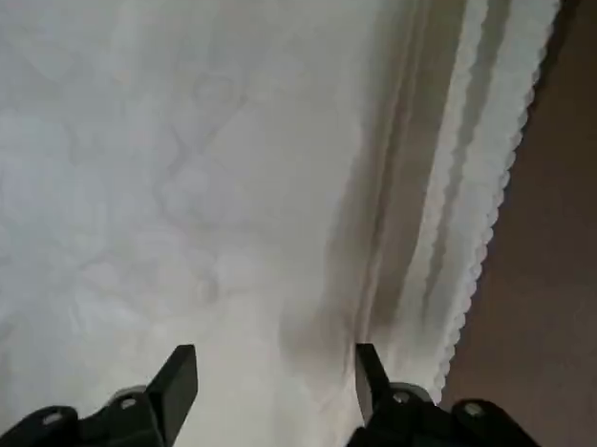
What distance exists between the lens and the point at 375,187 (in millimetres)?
150

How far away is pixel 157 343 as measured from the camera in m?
0.220

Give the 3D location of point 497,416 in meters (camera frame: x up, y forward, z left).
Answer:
(-0.049, 0.092, -0.050)

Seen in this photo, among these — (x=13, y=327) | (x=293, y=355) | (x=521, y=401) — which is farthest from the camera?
(x=13, y=327)

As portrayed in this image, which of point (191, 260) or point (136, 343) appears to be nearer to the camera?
point (191, 260)

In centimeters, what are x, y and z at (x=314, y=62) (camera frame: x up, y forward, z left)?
(6.7, 15.3, -0.7)

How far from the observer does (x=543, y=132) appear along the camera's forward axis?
0.408 feet

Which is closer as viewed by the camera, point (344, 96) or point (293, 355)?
point (344, 96)

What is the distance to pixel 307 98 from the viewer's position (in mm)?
157

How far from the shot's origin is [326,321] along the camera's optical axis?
16.9 centimetres

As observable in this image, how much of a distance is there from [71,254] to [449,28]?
24.8cm

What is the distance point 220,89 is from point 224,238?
0.072m

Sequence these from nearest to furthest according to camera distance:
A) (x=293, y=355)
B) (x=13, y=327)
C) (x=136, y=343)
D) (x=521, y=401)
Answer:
(x=521, y=401) → (x=293, y=355) → (x=136, y=343) → (x=13, y=327)

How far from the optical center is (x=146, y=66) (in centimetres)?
19.1

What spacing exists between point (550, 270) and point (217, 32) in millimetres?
169

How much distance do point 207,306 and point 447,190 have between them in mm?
133

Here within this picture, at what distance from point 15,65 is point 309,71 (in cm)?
20.3

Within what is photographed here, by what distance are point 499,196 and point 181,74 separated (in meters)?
0.154

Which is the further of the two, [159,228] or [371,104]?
[159,228]

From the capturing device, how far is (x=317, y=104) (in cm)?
15.5

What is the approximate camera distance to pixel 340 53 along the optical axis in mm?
148

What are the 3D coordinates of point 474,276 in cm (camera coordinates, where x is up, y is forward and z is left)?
(-2.0, 14.0, -6.7)

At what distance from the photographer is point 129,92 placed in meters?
0.198
